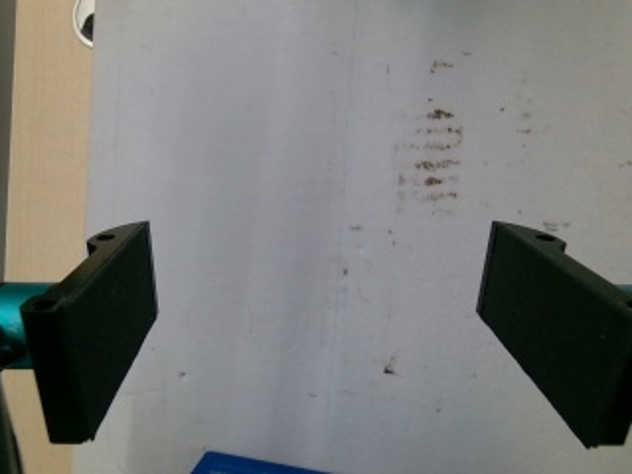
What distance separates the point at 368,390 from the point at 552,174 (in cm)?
19.2

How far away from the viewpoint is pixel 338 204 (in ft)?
1.011

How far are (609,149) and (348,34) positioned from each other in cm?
18.7

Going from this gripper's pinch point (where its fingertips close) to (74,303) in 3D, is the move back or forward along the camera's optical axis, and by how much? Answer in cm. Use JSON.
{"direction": "back", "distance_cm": 4.7}

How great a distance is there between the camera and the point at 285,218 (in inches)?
12.30

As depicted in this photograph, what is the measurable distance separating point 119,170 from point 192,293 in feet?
0.369

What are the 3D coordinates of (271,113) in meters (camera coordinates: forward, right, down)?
(0.311, -0.033, -0.090)

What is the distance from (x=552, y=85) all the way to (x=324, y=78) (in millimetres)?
149

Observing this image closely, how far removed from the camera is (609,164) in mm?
290

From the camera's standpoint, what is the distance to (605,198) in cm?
29.1

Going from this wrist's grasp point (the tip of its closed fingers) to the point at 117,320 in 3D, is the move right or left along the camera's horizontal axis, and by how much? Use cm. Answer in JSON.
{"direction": "left", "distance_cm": 4.0}

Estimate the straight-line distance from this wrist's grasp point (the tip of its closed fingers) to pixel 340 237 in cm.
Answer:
19.6

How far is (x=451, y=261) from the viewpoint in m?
0.302

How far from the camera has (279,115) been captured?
310 mm

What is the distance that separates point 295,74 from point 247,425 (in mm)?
264

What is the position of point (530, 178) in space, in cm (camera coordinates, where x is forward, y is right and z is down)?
(29.5, 14.1, -3.9)

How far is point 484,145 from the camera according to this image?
0.975ft

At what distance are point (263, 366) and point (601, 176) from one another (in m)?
0.263

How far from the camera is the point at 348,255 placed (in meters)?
0.309

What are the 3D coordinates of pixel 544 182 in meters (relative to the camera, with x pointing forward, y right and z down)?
(0.294, 0.149, -0.036)

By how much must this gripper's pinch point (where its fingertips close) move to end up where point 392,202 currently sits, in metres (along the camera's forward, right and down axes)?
(0.191, 0.052, -0.032)

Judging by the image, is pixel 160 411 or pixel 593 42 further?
pixel 160 411

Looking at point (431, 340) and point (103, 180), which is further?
point (103, 180)

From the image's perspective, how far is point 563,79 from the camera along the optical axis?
11.47 inches

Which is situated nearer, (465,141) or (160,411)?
(465,141)
